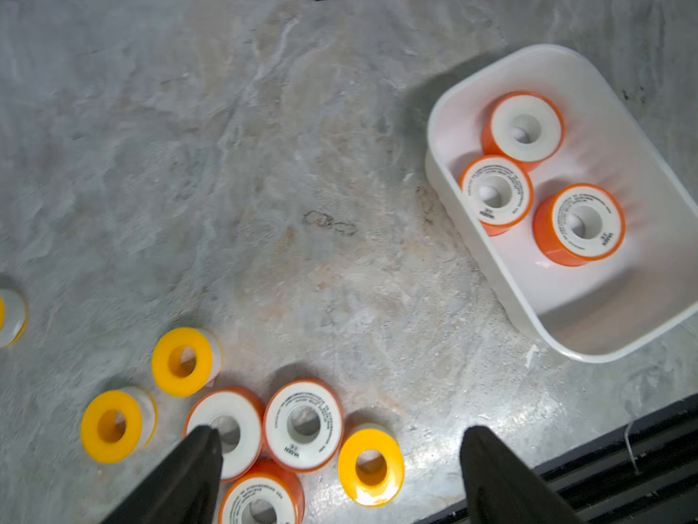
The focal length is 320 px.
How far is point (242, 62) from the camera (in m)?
0.383
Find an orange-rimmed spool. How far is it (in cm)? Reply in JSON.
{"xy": [578, 221], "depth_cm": 31.9}
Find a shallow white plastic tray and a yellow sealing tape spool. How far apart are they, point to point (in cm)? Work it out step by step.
Shallow white plastic tray: at (599, 307), depth ~ 30.0 cm
Yellow sealing tape spool: at (373, 484), depth ~ 28.0 cm
Difference in the image plane ~ 26.1 cm
Depth difference = 30.0 - 28.0 = 2.0 cm
Distance = sqrt(difference in the image plane**2 + depth difference**2) = sqrt(26.1**2 + 2.0**2) = 26.2 cm
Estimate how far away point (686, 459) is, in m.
0.281
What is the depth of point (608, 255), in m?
0.289
